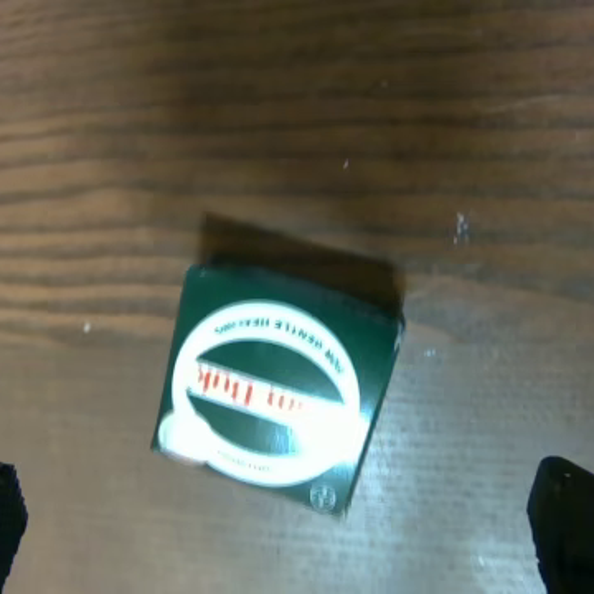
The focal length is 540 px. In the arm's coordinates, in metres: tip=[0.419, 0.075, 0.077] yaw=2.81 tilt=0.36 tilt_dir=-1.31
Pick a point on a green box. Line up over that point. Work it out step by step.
Green box: at (279, 383)
Where the gripper would land: (304, 384)
Gap right in the picture ≈ -0.007 m
Gap up in the picture ≈ 0.000 m
Picture right, in the arm's axes = (cos(yaw), sin(yaw)) = (cos(2.81), sin(2.81)) = (-0.946, 0.326)
Picture up, in the arm's axes = (-sin(yaw), cos(yaw)) = (-0.326, -0.946)
Move = gap right · picture right + gap up · picture up = -0.007 · (-0.946, 0.326) + 0.000 · (-0.326, -0.946) = (0.007, -0.002) m
New position = tip + move = (0.419, 0.075) + (0.007, -0.002) = (0.426, 0.073) m
Distance to move = √(0.007² + (-0.002)²) = 0.007 m
Lined up to begin with (within 0.02 m)? 0.007 < 0.02, so yes
